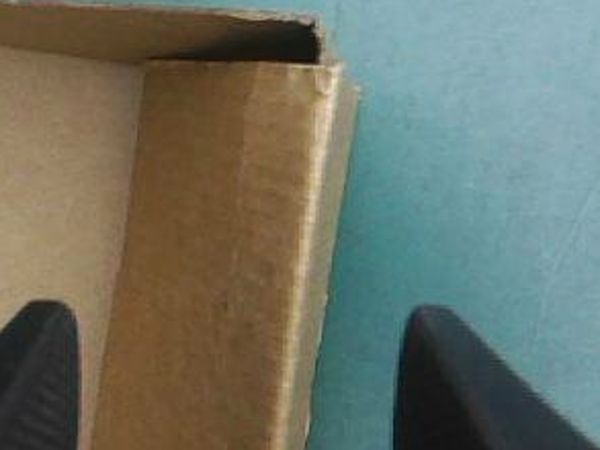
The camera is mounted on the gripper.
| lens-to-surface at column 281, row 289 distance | 19.5 centimeters |
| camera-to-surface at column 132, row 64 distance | 28.8 centimeters |
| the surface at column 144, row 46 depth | 25.0 centimeters |
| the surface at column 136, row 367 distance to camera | 26.8 centimeters |
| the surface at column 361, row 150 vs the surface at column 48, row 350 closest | the surface at column 48, row 350 |
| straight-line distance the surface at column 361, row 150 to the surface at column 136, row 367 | 8.7 centimeters |
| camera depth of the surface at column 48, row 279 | 29.4 centimeters |
